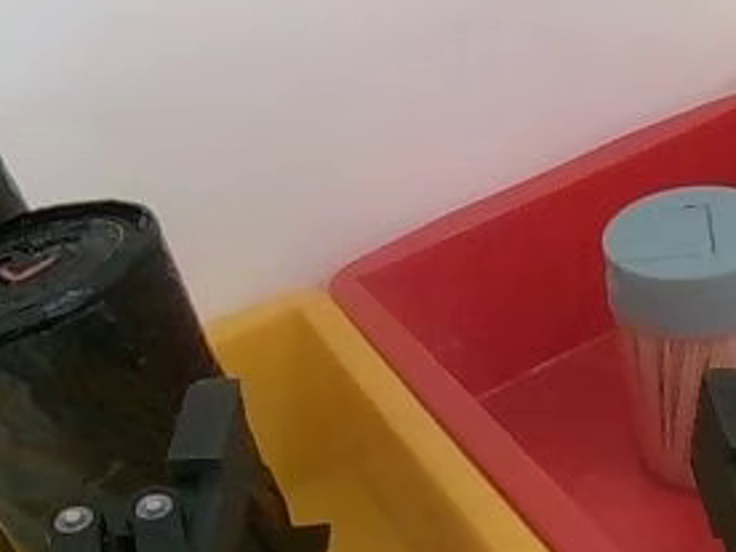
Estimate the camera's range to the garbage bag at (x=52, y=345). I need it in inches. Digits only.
6.5
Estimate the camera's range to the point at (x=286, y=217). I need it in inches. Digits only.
13.9
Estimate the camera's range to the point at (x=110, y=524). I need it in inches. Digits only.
6.0
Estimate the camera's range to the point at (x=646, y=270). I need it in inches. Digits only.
11.3
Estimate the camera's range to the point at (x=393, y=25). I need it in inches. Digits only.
13.6
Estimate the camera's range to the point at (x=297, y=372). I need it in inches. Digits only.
13.9
